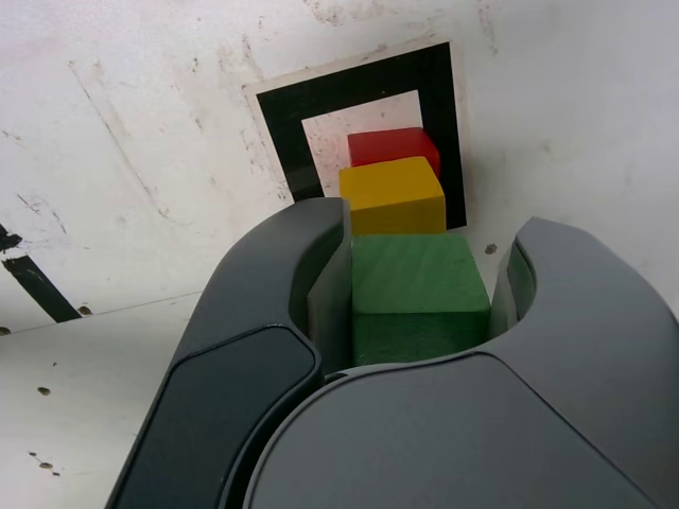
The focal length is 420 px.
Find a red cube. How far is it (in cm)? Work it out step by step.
Location: (399, 143)
Opposite edges: (348, 141), (438, 153)
Size in the image = √((438 − 348)² + (153 − 141)²) = 91 px
True size ≈ 4.8 cm
Distance from the camera = focal length × true size / size in the image = 420 × 4.8 / 91 = 22.2 cm
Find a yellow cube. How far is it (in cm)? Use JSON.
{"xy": [385, 209], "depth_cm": 16.4}
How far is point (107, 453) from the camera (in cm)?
38.7
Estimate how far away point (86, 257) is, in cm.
26.1
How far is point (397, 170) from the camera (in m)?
0.181
